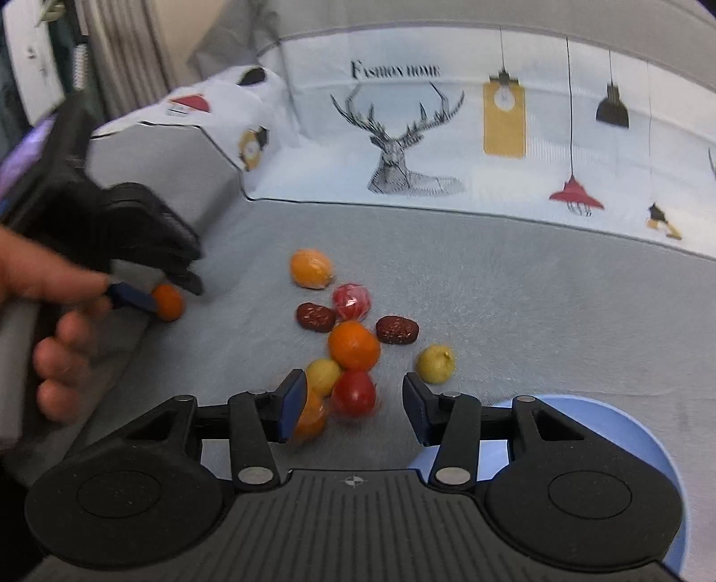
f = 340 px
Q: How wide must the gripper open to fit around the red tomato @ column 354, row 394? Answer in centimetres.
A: It measures about 2.8 cm.
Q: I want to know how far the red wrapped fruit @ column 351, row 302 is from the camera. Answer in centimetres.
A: The camera is 26.2 cm from the red wrapped fruit @ column 351, row 302.
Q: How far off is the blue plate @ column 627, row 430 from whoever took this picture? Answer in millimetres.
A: Somewhere near 148 mm.
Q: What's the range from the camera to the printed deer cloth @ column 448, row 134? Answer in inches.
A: Looks like 16.3 in.
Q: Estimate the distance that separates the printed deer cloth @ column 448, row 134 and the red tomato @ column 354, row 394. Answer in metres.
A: Roughly 0.378 m.
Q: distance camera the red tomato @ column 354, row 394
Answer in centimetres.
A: The red tomato @ column 354, row 394 sits about 20.7 cm away.
